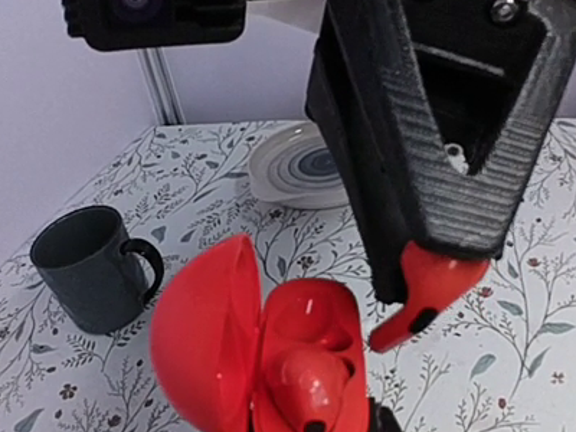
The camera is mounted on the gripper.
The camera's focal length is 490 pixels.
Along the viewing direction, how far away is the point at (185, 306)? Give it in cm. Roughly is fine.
I'd say 8cm.
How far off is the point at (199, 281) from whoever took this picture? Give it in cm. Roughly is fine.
It's about 9cm away.
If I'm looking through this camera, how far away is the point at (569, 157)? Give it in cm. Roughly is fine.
Around 50cm.
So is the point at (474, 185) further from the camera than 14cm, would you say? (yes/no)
no
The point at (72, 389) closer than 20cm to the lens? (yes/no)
no
